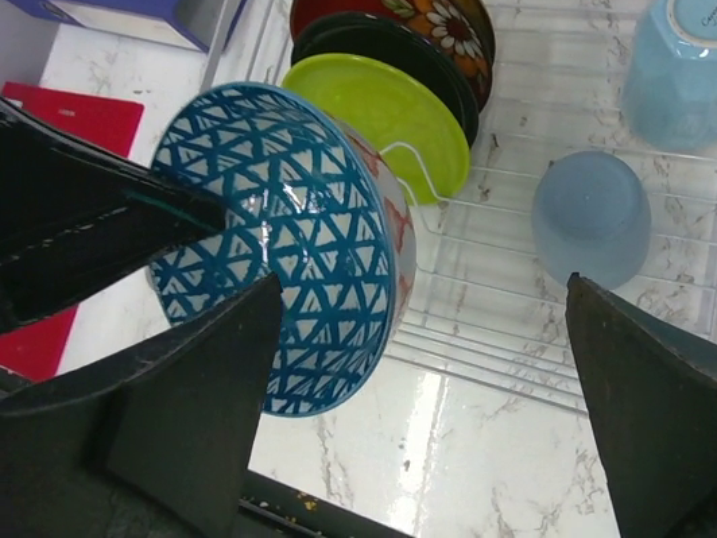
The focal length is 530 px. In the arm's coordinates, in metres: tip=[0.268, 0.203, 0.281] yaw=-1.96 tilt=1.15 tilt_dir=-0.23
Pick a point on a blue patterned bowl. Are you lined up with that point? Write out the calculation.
Blue patterned bowl: pixel (290, 247)
Going straight down, the gripper lands at: (547, 327)
Offset right in the image ≈ -0.080 m
Offset up in the image ≈ 0.028 m
Image right, in the arm's axes = (cos(yaw), sin(yaw)) = (cos(-1.96), sin(-1.96)) = (-0.379, -0.925)
Image up, in the arm's axes = (-sin(yaw), cos(yaw)) = (0.925, -0.379)
Move = offset right × image right + offset up × image up = -0.080 × (-0.379, -0.925) + 0.028 × (0.925, -0.379) = (0.056, 0.063) m
New position = tip + move = (0.268, 0.203) + (0.056, 0.063) = (0.324, 0.266) m
Length of the move = √(0.056² + 0.063²) = 0.084 m
Lined up (within 0.02 m)? 0.084 ≥ 0.02, so no
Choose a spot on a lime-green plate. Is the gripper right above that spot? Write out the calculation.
Lime-green plate: pixel (384, 120)
Going straight down, the gripper lands at: (547, 327)
Offset right in the image ≈ -0.089 m
Offset up in the image ≈ 0.138 m
Image right, in the arm's axes = (cos(yaw), sin(yaw)) = (cos(-1.96), sin(-1.96)) = (-0.379, -0.925)
Image up, in the arm's axes = (-sin(yaw), cos(yaw)) = (0.925, -0.379)
Move = offset right × image right + offset up × image up = -0.089 × (-0.379, -0.925) + 0.138 × (0.925, -0.379) = (0.161, 0.030) m
New position = tip + move = (0.268, 0.203) + (0.161, 0.030) = (0.429, 0.233) m
Length of the move = √(0.161² + 0.030²) = 0.164 m
Lined up (within 0.02 m)? 0.164 ≥ 0.02, so no
